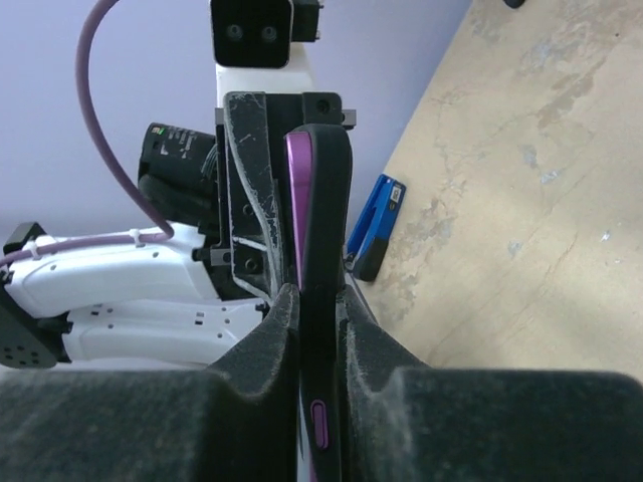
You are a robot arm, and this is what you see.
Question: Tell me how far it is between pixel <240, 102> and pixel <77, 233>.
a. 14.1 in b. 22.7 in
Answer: b.

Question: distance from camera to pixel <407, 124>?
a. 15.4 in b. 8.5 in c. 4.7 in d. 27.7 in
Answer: d.

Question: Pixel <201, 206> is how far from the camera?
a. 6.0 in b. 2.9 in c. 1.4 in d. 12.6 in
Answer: d.

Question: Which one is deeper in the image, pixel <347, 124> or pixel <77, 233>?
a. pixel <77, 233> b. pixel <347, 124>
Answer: a.

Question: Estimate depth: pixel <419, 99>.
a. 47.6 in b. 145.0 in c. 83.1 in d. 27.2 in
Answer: d.

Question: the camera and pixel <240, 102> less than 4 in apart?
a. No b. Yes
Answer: a.

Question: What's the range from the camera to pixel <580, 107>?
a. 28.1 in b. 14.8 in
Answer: b.

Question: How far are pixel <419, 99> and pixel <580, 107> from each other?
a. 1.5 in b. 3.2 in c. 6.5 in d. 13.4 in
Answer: d.

